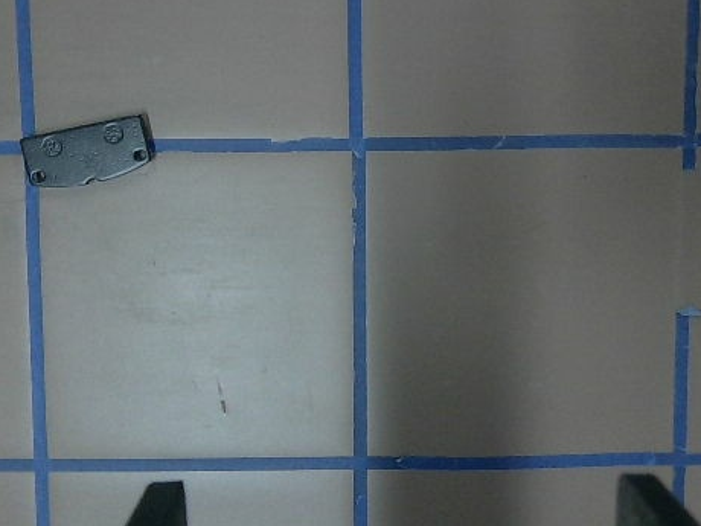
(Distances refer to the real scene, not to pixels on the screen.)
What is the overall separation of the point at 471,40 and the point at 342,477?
338 millimetres

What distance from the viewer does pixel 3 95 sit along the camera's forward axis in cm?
50.6

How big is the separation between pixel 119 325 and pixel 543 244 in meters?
0.320

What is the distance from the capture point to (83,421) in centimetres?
53.4

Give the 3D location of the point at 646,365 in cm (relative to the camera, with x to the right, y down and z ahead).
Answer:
(22.2, 7.6, 53.4)

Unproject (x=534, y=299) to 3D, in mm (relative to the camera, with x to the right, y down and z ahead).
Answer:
(136, 27, 528)

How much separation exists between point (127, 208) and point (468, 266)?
0.255 m

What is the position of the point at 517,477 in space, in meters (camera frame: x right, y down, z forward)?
(0.126, 0.163, 0.543)

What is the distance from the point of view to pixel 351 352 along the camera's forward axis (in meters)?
0.531

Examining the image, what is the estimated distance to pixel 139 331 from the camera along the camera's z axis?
527mm

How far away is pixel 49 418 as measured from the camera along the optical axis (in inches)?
21.00

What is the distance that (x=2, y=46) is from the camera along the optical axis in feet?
1.648

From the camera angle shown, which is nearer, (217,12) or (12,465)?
(217,12)

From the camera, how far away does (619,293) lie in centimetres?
52.8

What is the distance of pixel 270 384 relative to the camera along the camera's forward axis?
1.748 ft

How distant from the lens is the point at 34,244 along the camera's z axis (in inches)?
20.42

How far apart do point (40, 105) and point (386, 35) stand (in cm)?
25.6

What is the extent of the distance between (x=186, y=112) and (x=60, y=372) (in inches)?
8.52

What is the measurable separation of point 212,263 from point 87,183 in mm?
107
